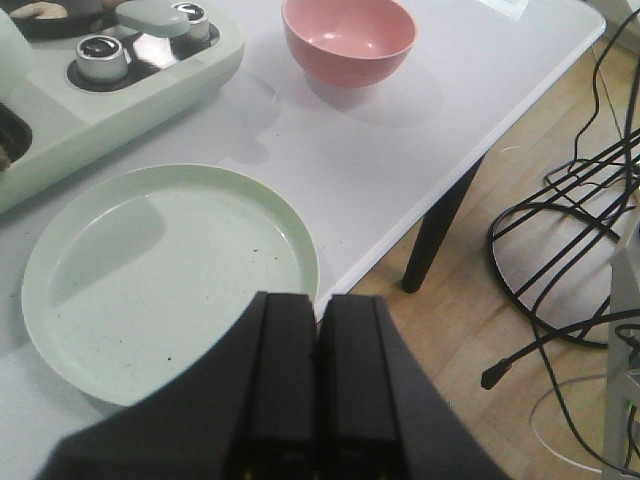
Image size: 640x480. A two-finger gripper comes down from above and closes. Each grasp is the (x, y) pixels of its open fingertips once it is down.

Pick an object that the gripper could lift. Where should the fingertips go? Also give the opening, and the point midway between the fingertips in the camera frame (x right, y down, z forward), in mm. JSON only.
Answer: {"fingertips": [[63, 70], [141, 63]], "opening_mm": 55, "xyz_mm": [-163, -113, 371]}

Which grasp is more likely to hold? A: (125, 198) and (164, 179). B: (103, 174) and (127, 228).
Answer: B

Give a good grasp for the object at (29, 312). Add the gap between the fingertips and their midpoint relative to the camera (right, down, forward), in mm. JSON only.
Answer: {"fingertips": [[110, 170], [149, 219]], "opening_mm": 60, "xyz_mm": [-145, -18, 372]}

